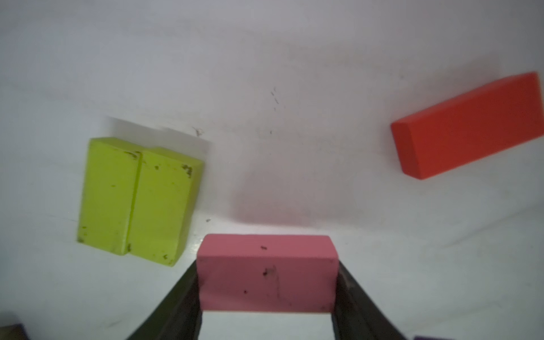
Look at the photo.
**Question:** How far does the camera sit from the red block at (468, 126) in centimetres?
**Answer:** 9

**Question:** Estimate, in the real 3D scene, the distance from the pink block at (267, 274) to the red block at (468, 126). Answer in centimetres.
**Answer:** 12

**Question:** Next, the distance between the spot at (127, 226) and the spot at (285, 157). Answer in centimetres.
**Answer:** 10

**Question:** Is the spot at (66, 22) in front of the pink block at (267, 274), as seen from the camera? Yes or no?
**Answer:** no

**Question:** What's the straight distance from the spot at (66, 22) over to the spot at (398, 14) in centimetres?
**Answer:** 18

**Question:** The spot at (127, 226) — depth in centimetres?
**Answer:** 11

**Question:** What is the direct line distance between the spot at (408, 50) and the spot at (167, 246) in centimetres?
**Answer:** 17

